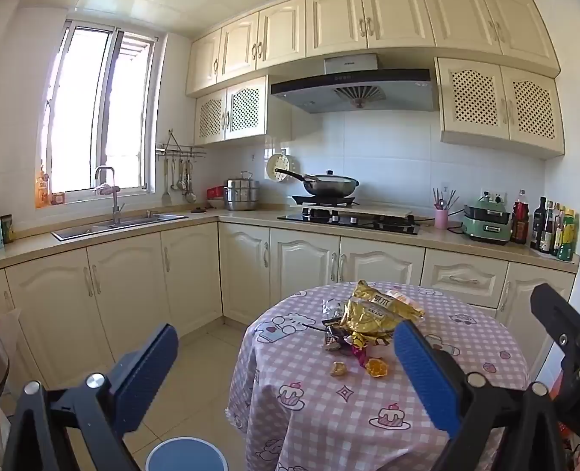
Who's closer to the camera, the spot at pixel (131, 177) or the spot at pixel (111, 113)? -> the spot at pixel (111, 113)
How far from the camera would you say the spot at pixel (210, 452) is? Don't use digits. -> fifty-seven centimetres
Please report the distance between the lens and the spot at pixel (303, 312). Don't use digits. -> fifty-eight centimetres
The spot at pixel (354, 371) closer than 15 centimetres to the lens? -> no
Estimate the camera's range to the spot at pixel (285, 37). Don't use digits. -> one hundred thirty-four centimetres
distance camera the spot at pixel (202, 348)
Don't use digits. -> one hundred forty-seven centimetres
